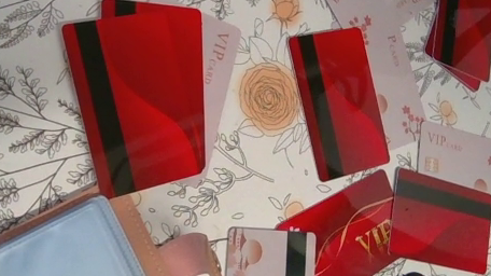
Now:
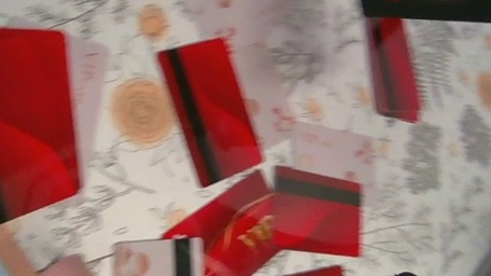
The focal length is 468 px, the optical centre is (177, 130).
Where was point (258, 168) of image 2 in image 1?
[381, 169]
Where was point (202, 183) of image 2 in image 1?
[322, 177]
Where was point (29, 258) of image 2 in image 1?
[149, 231]
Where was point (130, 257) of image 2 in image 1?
[244, 243]
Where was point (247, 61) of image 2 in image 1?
[379, 55]
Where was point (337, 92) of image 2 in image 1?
[475, 96]
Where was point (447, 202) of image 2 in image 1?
out of view
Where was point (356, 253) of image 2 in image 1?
[480, 272]
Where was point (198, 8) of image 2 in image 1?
out of view
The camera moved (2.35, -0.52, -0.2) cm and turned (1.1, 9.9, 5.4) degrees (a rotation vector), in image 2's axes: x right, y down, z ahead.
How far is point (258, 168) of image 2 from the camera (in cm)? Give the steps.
Match in image 1: (381, 169)
Lens distortion: small
With the camera's turn undone = (381, 169) rotated by (-1.1, -9.9, -5.4) degrees = (294, 161)
Disparity in x = 294 - 258 = 36 px
Pixels from centre = 294 - 177 = 117 px
Depth = (focal length * move right - pixels from centre * move ahead) / disparity = (468 * 2.35 - 117 * (-0.2)) / 36 = (1099.8 - (-23.4)) / 36 = 1123.2 / 36 = 31.2 cm
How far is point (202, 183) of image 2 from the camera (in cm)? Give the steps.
Match in image 1: (322, 177)
Lens distortion: small
With the camera's turn undone = (322, 177) rotated by (-1.1, -9.9, -5.4) degrees = (241, 175)
Disparity in x = 241 - 202 = 39 px
Pixels from centre = 241 - 177 = 64 px
Depth = (focal length * move right - pixels from centre * move ahead) / disparity = (468 * 2.35 - 64 * (-0.2)) / 39 = (1099.8 - (-12.8)) / 39 = 1112.6 / 39 = 28.5 cm
